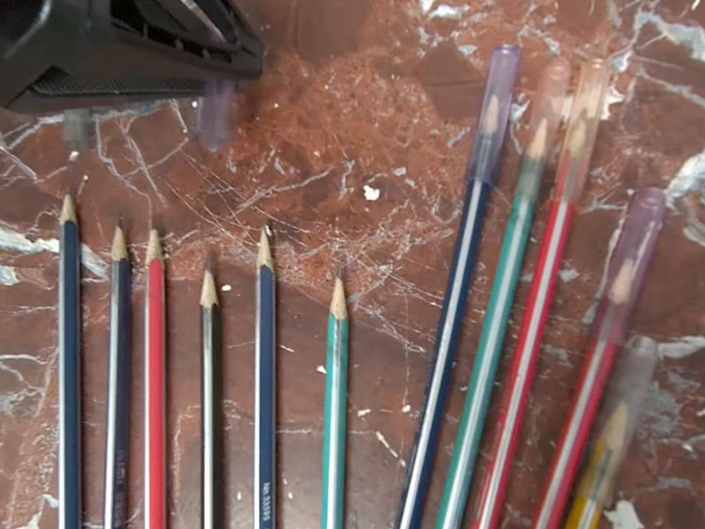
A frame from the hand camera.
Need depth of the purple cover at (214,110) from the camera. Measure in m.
approximately 0.207 m
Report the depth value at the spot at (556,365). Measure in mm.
approximately 158 mm
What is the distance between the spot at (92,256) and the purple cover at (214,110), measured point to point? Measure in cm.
approximately 7.7 cm
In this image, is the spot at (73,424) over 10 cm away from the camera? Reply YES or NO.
YES
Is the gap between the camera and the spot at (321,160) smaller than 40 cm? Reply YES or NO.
YES
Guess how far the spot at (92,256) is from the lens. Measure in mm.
approximately 214 mm
